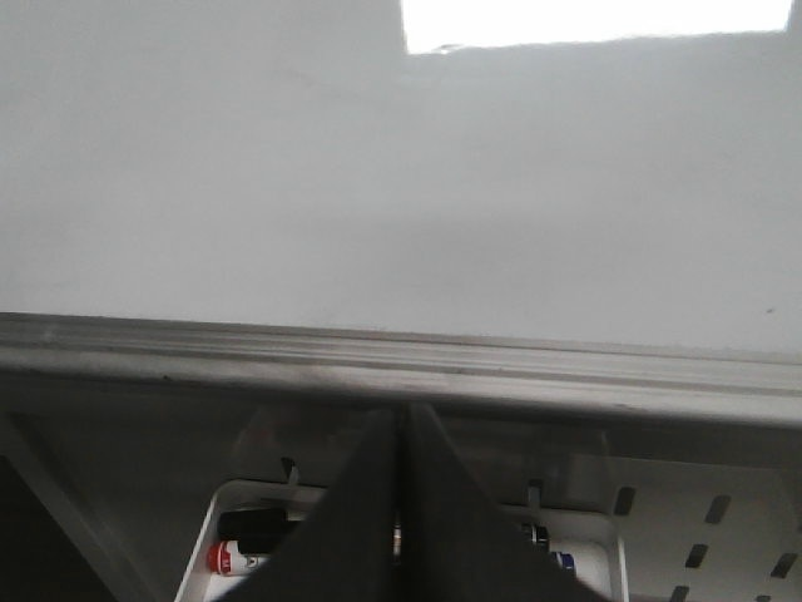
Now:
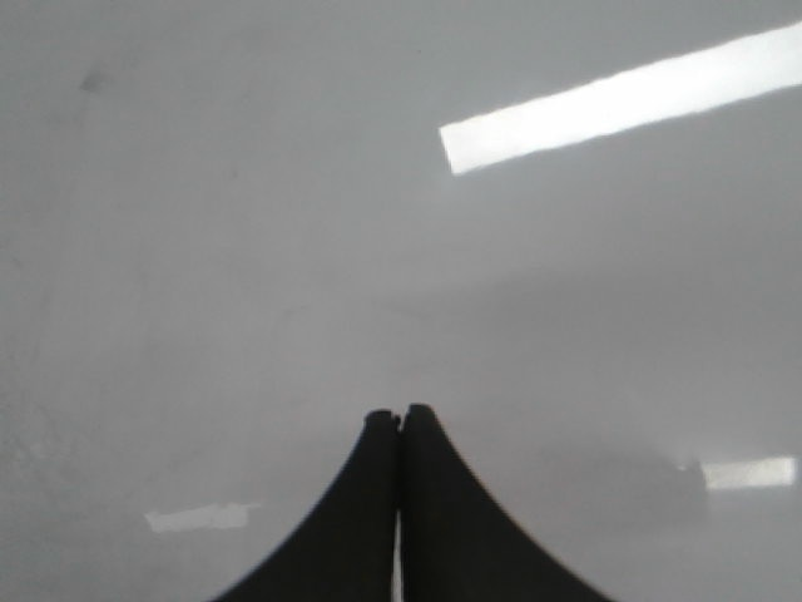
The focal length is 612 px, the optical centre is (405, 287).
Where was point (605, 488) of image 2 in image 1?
[528, 204]
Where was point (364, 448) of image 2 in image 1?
on the gripper
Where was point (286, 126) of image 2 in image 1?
out of view
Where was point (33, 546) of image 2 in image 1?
out of view
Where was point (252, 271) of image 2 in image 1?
out of view
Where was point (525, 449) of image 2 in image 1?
[437, 147]
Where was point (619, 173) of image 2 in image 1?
out of view
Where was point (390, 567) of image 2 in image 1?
on the gripper
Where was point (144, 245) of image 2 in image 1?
out of view
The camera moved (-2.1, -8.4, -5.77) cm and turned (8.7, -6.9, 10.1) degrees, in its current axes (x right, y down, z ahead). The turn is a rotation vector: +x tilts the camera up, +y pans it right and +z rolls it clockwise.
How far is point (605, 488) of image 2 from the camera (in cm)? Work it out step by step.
In image 1: (528, 204)
Lens distortion: small
Without the rotation = (528, 204) rotated by (-8.7, 6.9, -10.1) degrees = (596, 269)
Shift in y = 269 − 488 = -219 px
Pixels from centre = 269 − 287 = -18 px
Depth = (focal length × move down − pixels from centre × move ahead) / shift = (612 × (-8.4) − (-18) × (-5.77)) / (-219) = (-5140.8 − 103.86) / (-219) = -5244.66 / (-219) = 23.9 cm
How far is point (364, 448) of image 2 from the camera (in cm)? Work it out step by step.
In image 1: it moves with the camera, so can't triangulate
Depth by eye ≈ 9.7 cm
